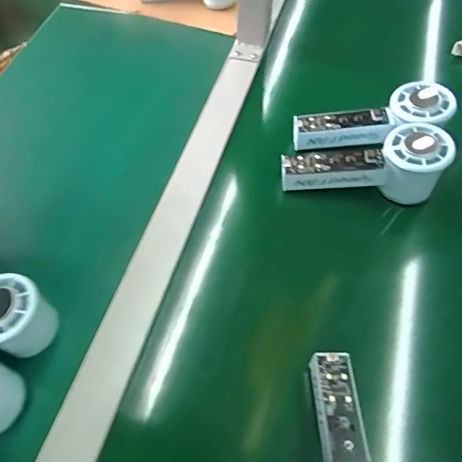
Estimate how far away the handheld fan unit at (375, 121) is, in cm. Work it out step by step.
Edge pixels: (293, 143), (454, 95)
Physical span ≈ 17.1 cm
Span in pixels = √((454 - 293)² + (143 - 95)²) = 168 px
Focal length ≈ 410 px
Distance = focal length × physical span / span in pixels = 410 × 17.1 / 168 = 41.7 cm
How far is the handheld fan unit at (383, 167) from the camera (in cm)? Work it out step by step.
Edge pixels: (280, 159), (454, 159)
Physical span ≈ 16.9 cm
Span in pixels = 454 - 280 = 174 px
Distance = focal length × physical span / span in pixels = 410 × 16.9 / 174 = 39.8 cm
